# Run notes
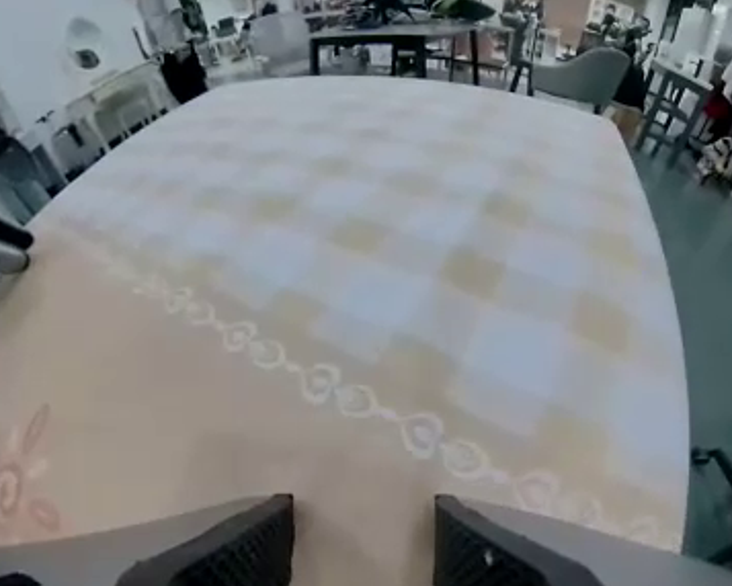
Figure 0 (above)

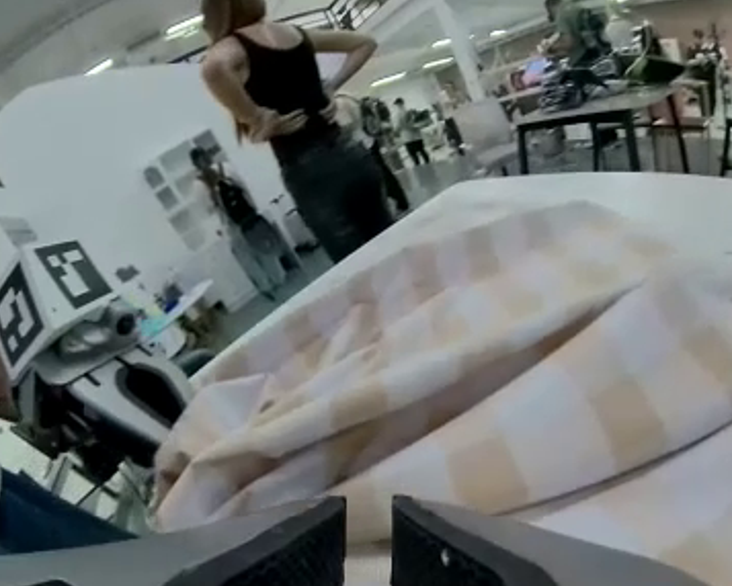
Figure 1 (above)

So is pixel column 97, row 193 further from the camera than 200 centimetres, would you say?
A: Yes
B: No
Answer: A: Yes
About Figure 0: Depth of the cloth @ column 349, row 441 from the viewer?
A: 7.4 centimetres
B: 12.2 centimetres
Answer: B: 12.2 centimetres
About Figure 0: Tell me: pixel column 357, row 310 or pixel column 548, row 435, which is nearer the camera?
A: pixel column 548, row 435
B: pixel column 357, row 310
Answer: A: pixel column 548, row 435
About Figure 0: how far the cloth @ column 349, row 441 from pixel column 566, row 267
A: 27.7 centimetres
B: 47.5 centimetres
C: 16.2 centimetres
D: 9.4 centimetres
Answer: C: 16.2 centimetres
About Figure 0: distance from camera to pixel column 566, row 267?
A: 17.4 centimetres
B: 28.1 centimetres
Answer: A: 17.4 centimetres
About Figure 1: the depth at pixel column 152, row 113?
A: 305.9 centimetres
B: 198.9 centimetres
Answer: A: 305.9 centimetres
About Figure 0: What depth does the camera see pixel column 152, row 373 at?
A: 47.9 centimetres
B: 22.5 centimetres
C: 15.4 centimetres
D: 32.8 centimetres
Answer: C: 15.4 centimetres
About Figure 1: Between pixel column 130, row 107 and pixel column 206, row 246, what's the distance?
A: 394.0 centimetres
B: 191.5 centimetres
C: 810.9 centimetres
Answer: B: 191.5 centimetres
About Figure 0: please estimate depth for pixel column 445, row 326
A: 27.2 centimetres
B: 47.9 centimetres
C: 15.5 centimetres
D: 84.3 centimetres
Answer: C: 15.5 centimetres
